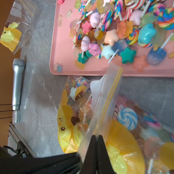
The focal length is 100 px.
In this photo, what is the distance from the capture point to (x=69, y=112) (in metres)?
0.198

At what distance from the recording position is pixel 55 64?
303 mm

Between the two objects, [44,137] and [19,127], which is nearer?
[44,137]

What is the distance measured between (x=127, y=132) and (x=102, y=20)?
16.3 cm

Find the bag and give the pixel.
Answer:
[105,96]

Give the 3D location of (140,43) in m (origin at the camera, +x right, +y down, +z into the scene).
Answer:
(0.078, -0.059, 0.132)

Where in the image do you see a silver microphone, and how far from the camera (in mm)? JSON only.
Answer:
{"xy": [17, 84], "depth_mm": 507}

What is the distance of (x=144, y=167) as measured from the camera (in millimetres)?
101

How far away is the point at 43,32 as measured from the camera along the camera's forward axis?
399 millimetres

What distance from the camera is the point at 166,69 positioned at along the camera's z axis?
0.377 ft

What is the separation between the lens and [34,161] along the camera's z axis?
0.093m

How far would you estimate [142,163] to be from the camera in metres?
0.101

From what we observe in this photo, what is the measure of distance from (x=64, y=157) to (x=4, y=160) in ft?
0.161

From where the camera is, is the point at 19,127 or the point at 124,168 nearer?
the point at 124,168

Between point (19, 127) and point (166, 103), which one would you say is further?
point (19, 127)

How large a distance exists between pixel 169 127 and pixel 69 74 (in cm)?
20.8

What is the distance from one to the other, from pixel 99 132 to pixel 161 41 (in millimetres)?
132

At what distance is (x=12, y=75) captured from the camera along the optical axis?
628 millimetres

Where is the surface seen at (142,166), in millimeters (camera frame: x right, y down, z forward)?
(60, 81, 102)
